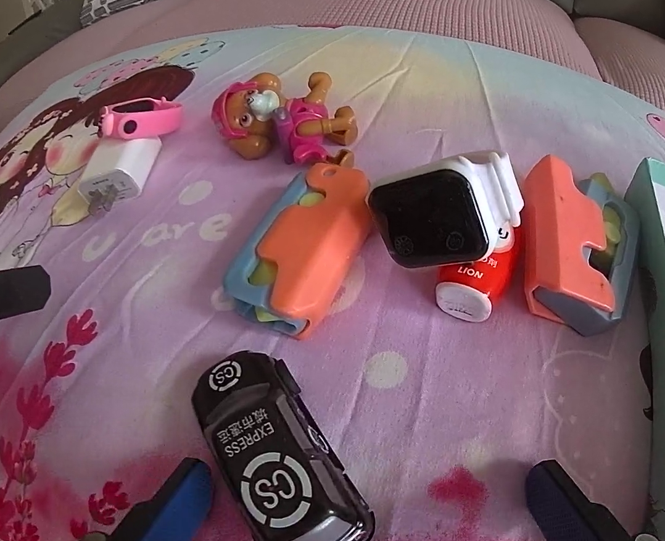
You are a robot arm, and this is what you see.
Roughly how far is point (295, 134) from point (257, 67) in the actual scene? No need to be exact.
14 centimeters
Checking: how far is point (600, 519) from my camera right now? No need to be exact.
6 centimeters
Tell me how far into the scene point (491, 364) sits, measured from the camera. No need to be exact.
12 centimeters
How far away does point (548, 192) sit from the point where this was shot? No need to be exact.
13 centimeters
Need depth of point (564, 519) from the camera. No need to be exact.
7 centimeters
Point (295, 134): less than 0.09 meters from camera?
no
